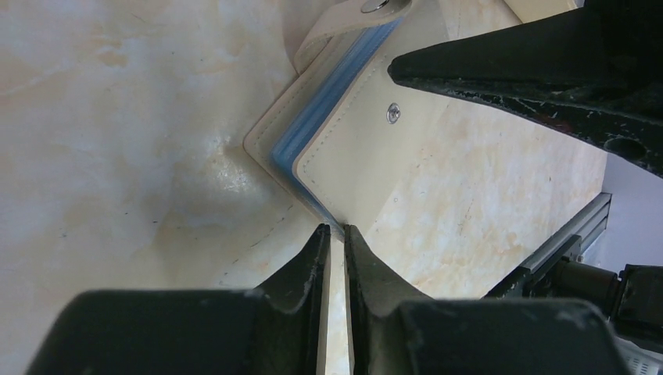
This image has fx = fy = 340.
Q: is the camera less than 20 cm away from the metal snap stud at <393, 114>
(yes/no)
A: yes
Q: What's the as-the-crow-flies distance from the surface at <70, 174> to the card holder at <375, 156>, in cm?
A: 10.9 cm or so.
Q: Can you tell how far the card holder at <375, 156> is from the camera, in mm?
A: The card holder at <375, 156> sits about 149 mm away.
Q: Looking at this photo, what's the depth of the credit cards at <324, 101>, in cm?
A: About 14.1 cm from the camera.
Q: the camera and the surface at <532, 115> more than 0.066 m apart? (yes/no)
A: yes
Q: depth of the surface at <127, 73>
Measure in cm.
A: Estimated at 10.6 cm.
